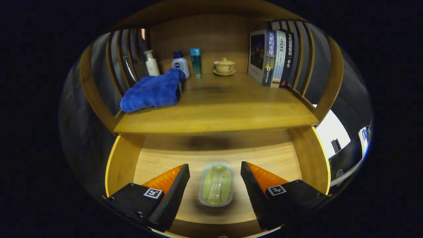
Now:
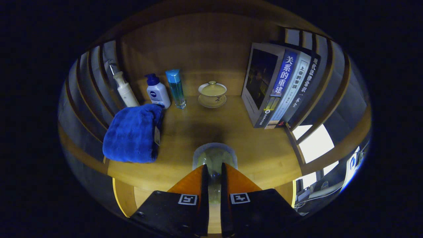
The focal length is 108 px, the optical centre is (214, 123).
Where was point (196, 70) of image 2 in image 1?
[211, 52]
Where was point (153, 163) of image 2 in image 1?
[173, 106]
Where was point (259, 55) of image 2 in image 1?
[255, 38]
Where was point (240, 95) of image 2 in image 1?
[247, 71]
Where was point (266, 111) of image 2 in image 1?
[267, 69]
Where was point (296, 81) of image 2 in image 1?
[281, 46]
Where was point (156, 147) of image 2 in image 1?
[178, 95]
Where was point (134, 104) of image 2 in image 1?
[158, 74]
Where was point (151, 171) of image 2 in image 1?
[169, 113]
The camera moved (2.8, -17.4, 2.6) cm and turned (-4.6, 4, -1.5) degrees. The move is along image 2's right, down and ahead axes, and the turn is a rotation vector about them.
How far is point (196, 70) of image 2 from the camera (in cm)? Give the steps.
In image 1: (211, 52)
Lens distortion: too large to triangulate
Depth by eye: about 29.6 cm
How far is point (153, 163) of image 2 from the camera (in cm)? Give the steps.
In image 1: (173, 106)
Lens distortion: too large to triangulate
Depth by eye: about 20.9 cm
